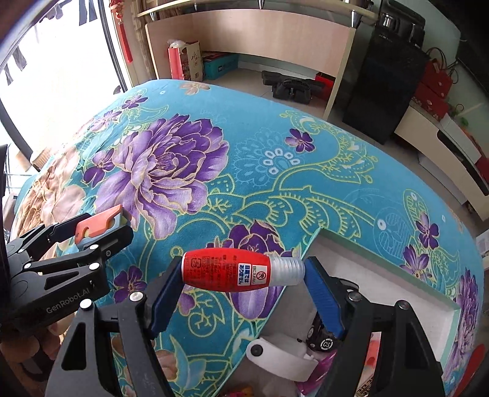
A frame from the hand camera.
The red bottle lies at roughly 10.3 cm from the camera.
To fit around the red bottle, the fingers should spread 2.6 cm.
